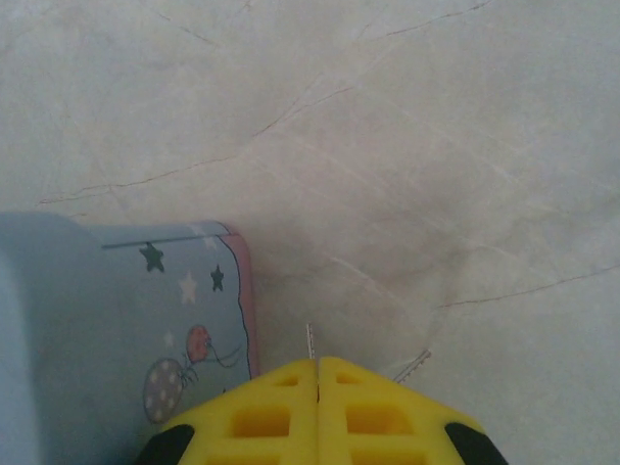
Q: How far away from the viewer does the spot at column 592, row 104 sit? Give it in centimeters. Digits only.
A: 9.8
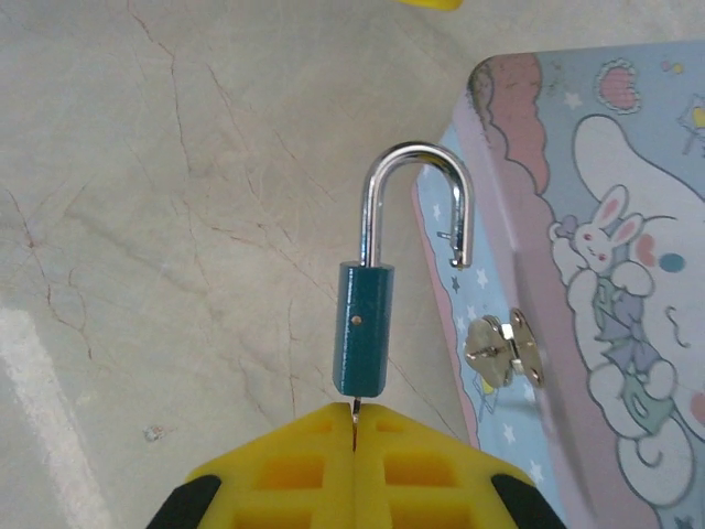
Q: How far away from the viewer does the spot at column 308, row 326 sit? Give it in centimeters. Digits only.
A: 17.7
